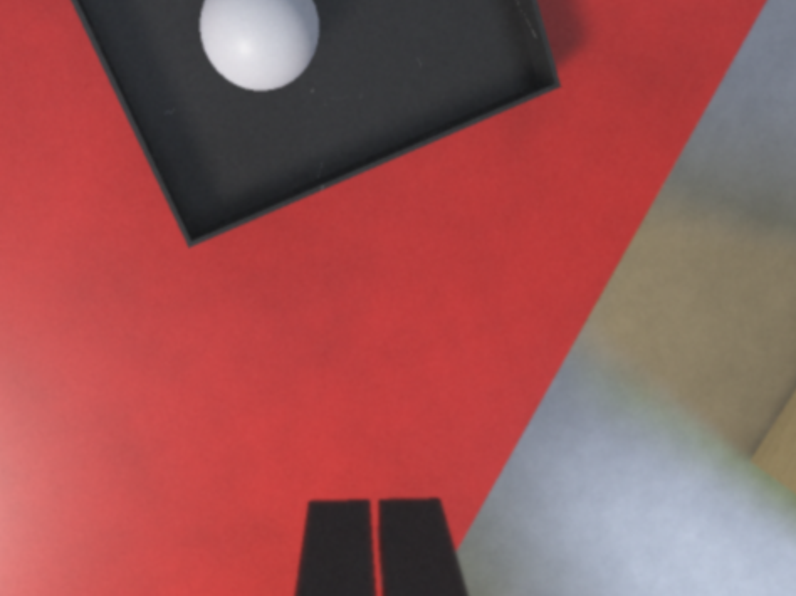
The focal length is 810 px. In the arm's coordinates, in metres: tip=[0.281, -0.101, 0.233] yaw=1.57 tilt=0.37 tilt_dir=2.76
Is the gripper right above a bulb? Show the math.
Bulb: at (259, 14)
Spot straight below the gripper: (266, 239)
Gap right in the image ~ -0.001 m
Gap up in the image ~ 0.084 m
Image right, in the arm's axes = (cos(yaw), sin(yaw)) = (cos(1.57), sin(1.57)) = (0.001, 1.000)
Image up, in the arm's axes = (-sin(yaw), cos(yaw)) = (-1.000, 0.001)
Move = gap right * image right + gap up * image up = -0.001 * (0.001, 1.000) + 0.084 * (-1.000, 0.001) = (-0.084, -0.001) m
New position = tip + move = (0.281, -0.101) + (-0.084, -0.001) = (0.197, -0.102) m
Distance to move = sqrt((-0.084)**2 + (-0.001)**2) = 0.084 m
Lined up (within 0.02 m)? 0.084 >= 0.02, so no
